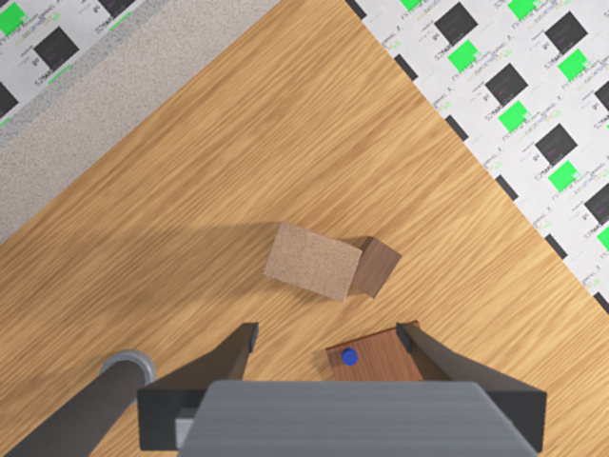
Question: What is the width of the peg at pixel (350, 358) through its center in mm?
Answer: 25 mm

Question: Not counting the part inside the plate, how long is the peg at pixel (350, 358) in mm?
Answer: 14 mm

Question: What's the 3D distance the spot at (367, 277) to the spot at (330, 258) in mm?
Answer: 140 mm

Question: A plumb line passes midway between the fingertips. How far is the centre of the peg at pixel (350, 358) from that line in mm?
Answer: 198 mm

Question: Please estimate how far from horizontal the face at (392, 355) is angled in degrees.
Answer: 0°

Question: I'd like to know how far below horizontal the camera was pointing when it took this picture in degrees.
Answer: 88°

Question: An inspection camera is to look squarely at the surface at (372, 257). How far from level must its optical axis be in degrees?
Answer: 90°

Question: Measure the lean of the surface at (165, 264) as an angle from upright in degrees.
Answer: 90°

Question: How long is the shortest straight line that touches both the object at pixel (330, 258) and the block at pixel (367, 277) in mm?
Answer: 14 mm

